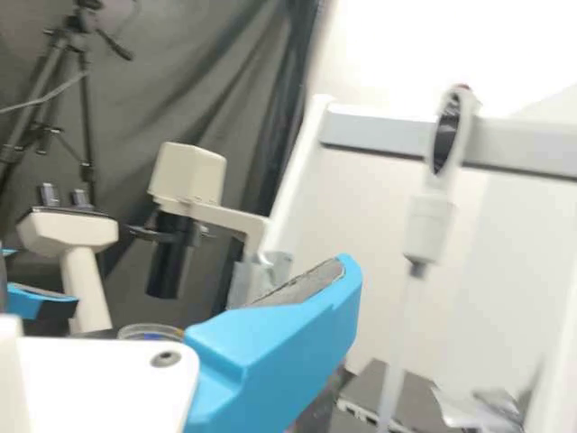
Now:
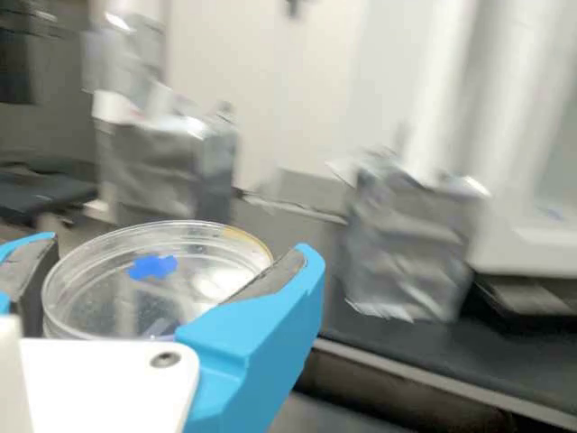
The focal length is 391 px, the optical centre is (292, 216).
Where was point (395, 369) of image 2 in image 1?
out of view
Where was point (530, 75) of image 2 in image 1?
out of view
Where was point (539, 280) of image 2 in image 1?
out of view
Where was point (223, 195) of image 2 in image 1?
[327, 416]
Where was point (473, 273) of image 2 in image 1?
out of view
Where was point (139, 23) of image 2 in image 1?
[279, 260]
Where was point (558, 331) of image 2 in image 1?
out of view
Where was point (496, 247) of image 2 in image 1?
out of view
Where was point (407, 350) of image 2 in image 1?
out of view
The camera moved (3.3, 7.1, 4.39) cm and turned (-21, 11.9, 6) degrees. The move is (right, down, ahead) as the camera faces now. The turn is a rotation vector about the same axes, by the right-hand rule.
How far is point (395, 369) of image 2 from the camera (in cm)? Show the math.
Match in image 1: out of view, so can't triangulate
Estimated depth ~ 28.4 cm
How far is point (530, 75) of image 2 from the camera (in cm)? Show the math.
Match in image 1: out of view, so can't triangulate
Estimated depth ~ 29.2 cm
